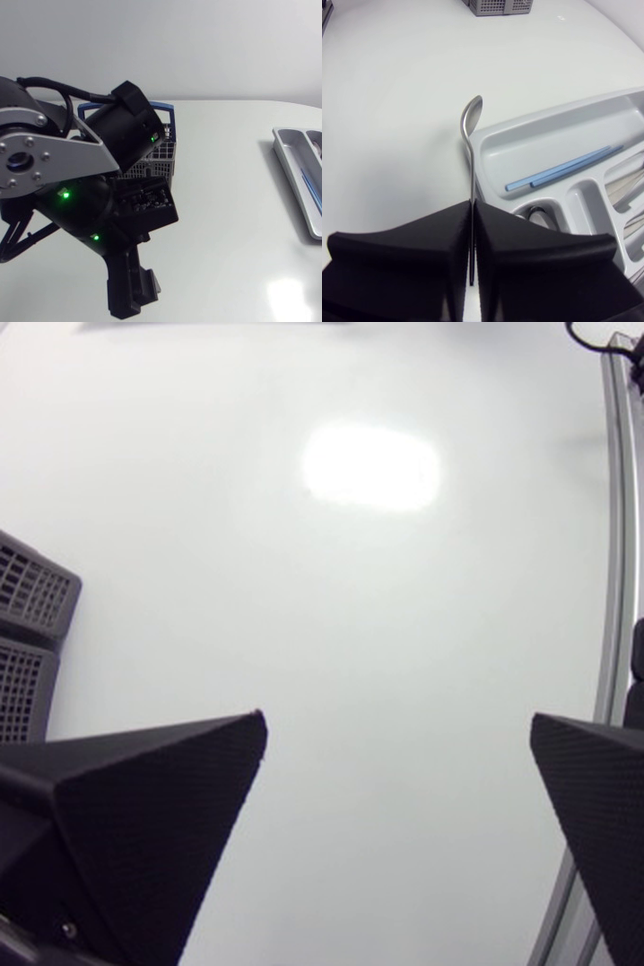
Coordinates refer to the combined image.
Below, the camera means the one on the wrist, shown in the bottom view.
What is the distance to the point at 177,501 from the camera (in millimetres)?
299

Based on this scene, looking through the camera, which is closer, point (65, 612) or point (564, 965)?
point (564, 965)

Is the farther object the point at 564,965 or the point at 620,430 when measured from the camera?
the point at 620,430

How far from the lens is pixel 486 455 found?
0.27 m

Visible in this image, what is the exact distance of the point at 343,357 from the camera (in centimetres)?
30.3

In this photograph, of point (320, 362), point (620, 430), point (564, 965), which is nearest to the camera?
point (564, 965)

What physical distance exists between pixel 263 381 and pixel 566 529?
268 millimetres

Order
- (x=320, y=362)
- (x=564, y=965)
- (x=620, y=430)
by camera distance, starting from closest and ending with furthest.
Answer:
(x=564, y=965) → (x=620, y=430) → (x=320, y=362)

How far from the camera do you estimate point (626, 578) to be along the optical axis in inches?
8.77

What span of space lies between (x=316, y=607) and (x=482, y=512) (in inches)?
5.08

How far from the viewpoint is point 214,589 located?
0.28 m

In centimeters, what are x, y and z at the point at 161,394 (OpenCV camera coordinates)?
(-15.4, -21.7, 32.2)

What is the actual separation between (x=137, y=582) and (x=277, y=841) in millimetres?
202

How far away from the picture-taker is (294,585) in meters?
0.28

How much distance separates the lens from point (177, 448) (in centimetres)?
30.8

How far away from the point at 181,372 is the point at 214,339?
0.155 feet

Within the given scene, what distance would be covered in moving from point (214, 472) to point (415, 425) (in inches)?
6.09

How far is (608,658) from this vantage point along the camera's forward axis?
0.762 ft

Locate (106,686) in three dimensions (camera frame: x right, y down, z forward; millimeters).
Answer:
(-157, 32, 284)

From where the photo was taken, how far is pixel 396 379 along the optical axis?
0.962 ft

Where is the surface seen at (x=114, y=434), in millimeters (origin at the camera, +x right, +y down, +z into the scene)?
(-195, -180, 322)

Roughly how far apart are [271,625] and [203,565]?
0.220 feet

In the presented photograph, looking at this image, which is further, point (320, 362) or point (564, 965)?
point (320, 362)
